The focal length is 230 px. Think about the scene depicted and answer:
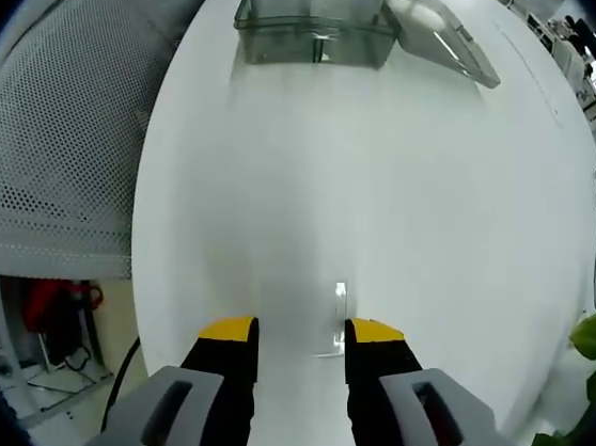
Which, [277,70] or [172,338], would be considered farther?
[277,70]

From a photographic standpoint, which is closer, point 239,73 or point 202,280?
point 202,280

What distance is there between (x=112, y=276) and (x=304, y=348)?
0.138 m

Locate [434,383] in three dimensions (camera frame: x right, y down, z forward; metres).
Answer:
(0.043, 0.052, 0.049)

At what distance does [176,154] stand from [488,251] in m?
0.237

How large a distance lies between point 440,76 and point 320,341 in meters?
0.240

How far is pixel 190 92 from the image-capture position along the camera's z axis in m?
0.142

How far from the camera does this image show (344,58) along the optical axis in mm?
132

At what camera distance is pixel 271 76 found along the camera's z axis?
14.3 cm

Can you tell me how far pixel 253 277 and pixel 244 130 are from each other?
0.304ft

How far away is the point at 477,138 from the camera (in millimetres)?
137

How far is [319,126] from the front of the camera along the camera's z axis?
0.136m

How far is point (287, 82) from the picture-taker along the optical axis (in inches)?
5.57

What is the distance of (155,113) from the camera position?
0.457 ft

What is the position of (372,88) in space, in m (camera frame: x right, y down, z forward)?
(0.055, -0.102, 0.141)

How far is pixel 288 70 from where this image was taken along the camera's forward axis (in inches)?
5.64

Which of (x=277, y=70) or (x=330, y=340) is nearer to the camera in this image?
(x=330, y=340)

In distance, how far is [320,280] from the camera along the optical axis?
123 millimetres

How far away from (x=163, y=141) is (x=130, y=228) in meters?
0.069

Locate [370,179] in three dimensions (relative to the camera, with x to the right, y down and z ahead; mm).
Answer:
(44, -26, 131)
